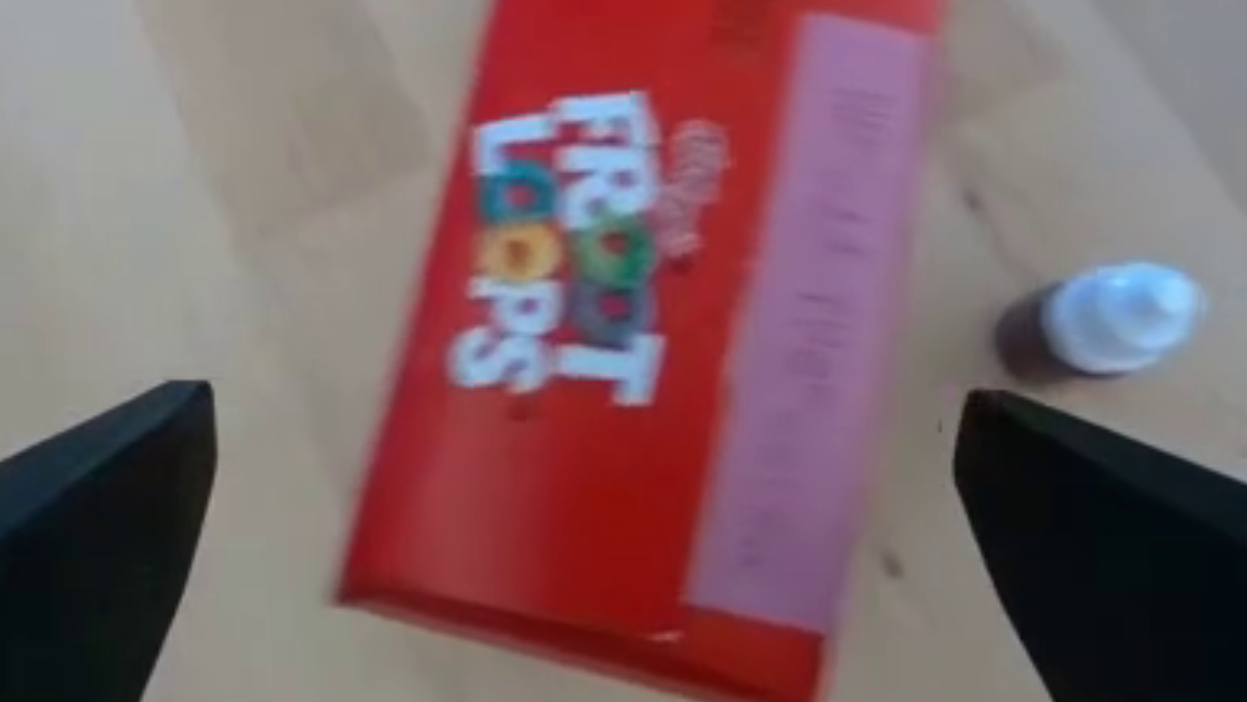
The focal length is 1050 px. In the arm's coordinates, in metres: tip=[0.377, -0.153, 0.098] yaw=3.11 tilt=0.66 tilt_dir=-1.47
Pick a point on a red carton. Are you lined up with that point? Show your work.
Red carton: pixel (615, 485)
Going straight down, the gripper lands at: (581, 430)
Error right in the picture: about 0.002 m
Error up in the picture: about -0.008 m
Picture right, in the arm's axes = (cos(yaw), sin(yaw)) = (cos(3.11), sin(3.11)) = (-1.000, 0.032)
Picture up, in the arm's axes = (-sin(yaw), cos(yaw)) = (-0.032, -1.000)
Move = error right * picture right + error up * picture up = 0.002 * (-1.000, 0.032) + (-0.008) * (-0.032, -1.000) = (-0.002, 0.008) m
Goal = tip + move = (0.377, -0.153) + (-0.002, 0.008) = (0.375, -0.145) m
Distance to move = sqrt((-0.002)^2 + 0.008^2) = 0.008 m
Lined up (within 0.02 m)? 0.008 < 0.02, so yes
